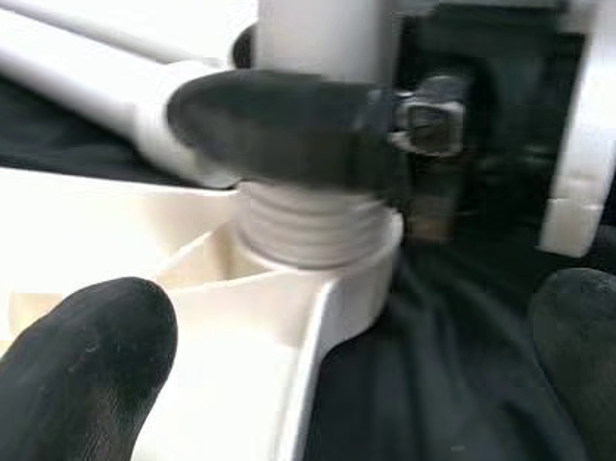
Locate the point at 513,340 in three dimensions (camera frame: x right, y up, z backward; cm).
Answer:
(6.3, -3.4, -18.3)

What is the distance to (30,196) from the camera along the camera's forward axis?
0.193 meters

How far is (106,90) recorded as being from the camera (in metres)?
0.254

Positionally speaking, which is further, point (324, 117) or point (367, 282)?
point (367, 282)

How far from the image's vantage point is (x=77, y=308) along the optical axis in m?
0.078

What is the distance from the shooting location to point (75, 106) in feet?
0.882

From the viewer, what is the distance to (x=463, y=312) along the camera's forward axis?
192 mm

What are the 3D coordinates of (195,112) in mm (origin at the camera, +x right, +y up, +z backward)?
(-28, 30, -153)

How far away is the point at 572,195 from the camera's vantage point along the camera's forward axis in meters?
0.117

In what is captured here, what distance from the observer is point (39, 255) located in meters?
0.193

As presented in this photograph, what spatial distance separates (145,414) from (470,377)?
0.365 feet

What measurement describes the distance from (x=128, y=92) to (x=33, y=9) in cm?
13.0

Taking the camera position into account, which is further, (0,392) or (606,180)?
(606,180)

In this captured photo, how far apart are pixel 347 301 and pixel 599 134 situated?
8.6 centimetres

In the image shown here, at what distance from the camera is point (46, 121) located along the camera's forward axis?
274 mm

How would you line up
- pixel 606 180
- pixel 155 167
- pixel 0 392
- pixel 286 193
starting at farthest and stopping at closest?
pixel 155 167, pixel 286 193, pixel 606 180, pixel 0 392

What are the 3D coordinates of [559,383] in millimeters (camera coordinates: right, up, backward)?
(38, -23, -90)

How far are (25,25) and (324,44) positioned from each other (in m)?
0.224

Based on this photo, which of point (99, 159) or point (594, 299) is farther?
point (99, 159)

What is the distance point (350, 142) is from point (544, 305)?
0.051 metres

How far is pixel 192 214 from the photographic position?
0.196m

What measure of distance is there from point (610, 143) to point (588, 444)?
0.058 metres

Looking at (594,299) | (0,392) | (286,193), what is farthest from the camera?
(286,193)
